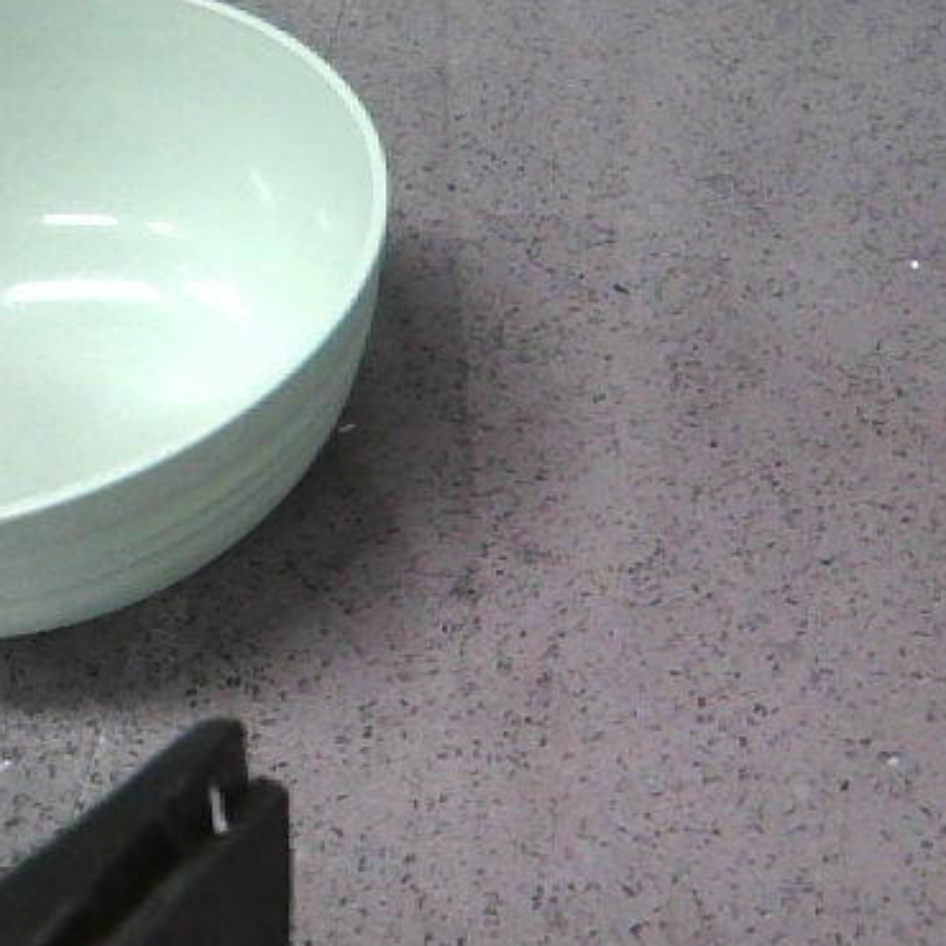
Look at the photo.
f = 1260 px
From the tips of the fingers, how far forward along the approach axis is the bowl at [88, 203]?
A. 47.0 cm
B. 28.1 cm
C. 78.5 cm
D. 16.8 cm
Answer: B. 28.1 cm
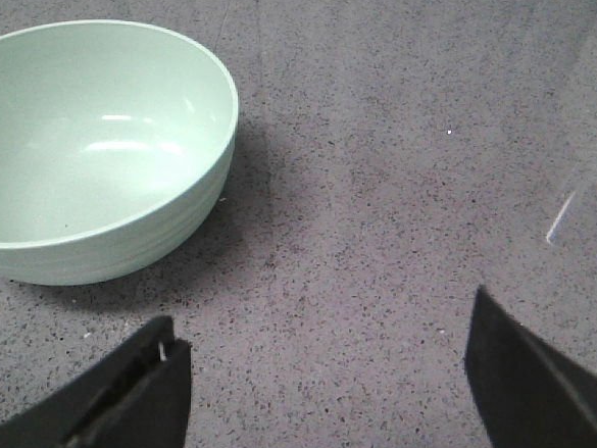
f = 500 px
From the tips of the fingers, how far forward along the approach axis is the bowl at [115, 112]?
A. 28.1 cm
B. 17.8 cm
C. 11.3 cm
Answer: A. 28.1 cm
